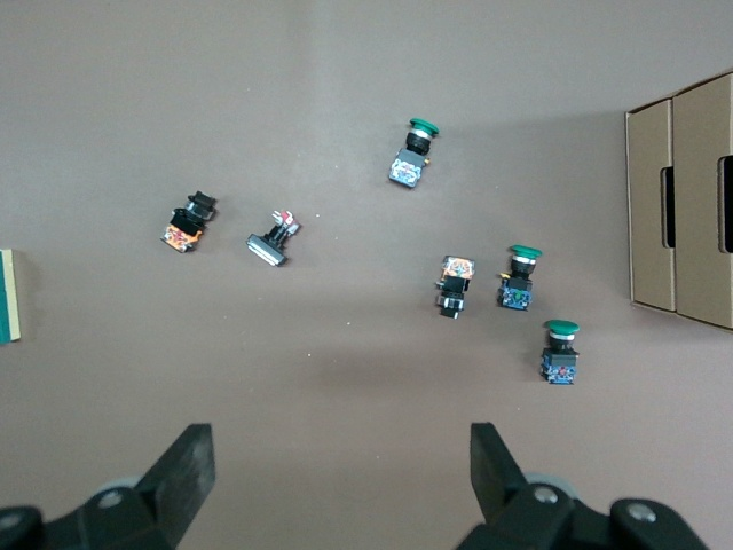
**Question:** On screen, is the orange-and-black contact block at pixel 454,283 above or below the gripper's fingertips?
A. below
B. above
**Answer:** B

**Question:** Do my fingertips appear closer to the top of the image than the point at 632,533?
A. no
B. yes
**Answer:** B

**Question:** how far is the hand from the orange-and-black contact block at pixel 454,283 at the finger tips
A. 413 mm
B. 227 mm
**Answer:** A

